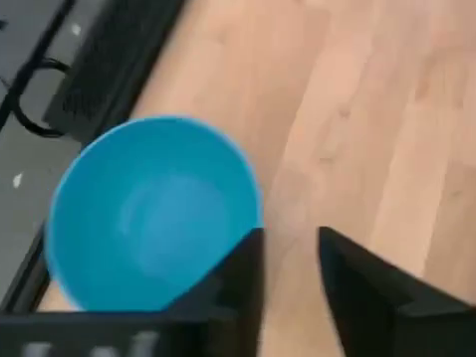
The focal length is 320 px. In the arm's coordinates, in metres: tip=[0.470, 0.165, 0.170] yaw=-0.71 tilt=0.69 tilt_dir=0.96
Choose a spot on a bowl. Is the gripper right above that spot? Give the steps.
Bowl: at (151, 213)
Going straight down, the gripper lands at: (289, 269)
Gap right in the image: about -0.113 m
Gap up in the image: about 0.045 m
Image right, in the arm's axes = (cos(yaw), sin(yaw)) = (cos(-0.71), sin(-0.71)) = (0.758, -0.652)
Image up, in the arm's axes = (-sin(yaw), cos(yaw)) = (0.652, 0.758)
Move = gap right * image right + gap up * image up = -0.113 * (0.758, -0.652) + 0.045 * (0.652, 0.758) = (-0.056, 0.108) m
Goal = tip + move = (0.470, 0.165) + (-0.056, 0.108) = (0.414, 0.273) m
Length of the move = sqrt((-0.056)^2 + 0.108^2) = 0.122 m
Lined up (within 0.02 m)? 0.122 >= 0.02, so no
